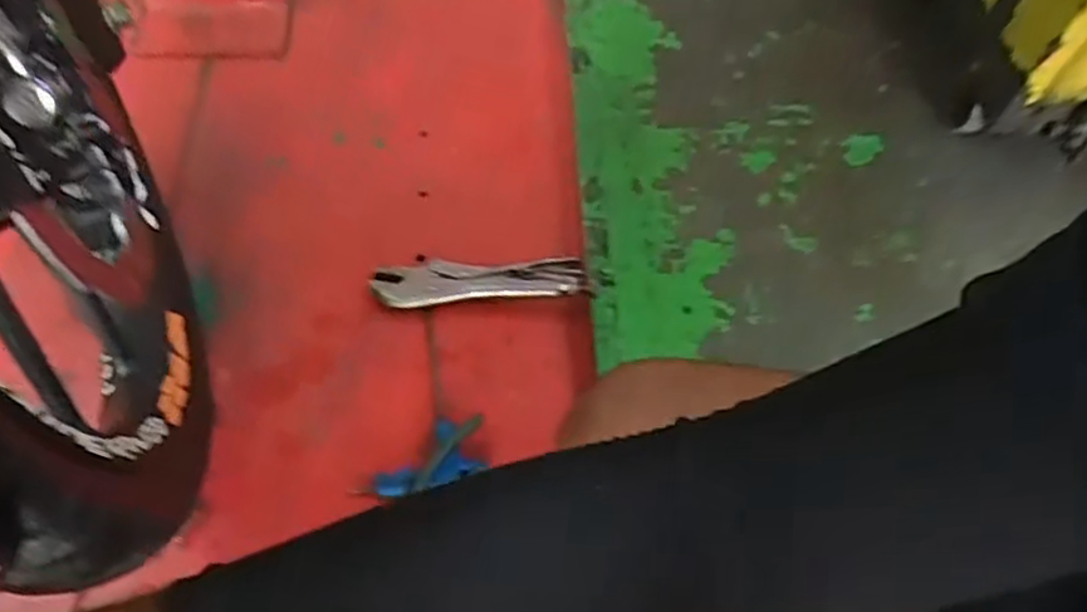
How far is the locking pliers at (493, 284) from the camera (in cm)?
68.1
